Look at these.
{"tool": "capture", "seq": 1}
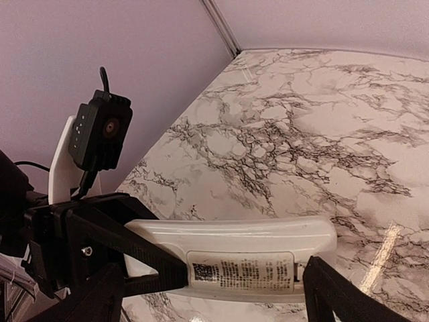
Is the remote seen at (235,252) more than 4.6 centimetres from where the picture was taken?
yes
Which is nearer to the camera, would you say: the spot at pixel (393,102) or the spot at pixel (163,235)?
the spot at pixel (163,235)
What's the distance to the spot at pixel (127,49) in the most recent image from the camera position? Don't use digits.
fifty-four centimetres
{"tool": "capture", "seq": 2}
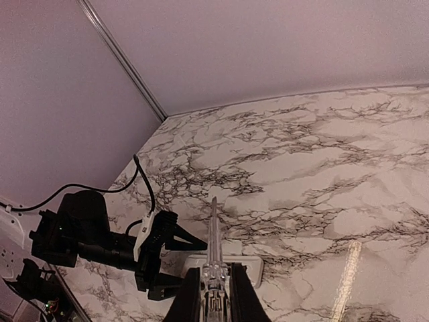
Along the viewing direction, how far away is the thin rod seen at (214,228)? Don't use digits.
thirteen centimetres
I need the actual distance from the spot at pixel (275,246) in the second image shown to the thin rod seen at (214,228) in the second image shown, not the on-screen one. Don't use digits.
twenty-three centimetres
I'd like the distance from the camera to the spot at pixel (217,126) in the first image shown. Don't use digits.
fifty centimetres
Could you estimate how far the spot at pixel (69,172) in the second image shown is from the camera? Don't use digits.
seventy centimetres
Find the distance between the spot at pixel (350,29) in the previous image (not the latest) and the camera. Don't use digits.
forty-one centimetres
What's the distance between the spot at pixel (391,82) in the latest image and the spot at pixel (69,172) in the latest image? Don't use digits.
ninety-nine centimetres
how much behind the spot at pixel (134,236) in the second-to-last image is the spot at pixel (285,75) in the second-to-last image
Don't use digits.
thirty-seven centimetres
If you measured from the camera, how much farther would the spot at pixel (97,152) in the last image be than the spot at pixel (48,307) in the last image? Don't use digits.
forty centimetres
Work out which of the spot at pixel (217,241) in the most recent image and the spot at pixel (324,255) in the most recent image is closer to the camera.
the spot at pixel (217,241) in the most recent image
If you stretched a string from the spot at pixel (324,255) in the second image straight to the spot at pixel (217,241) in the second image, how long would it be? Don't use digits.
twenty-three centimetres
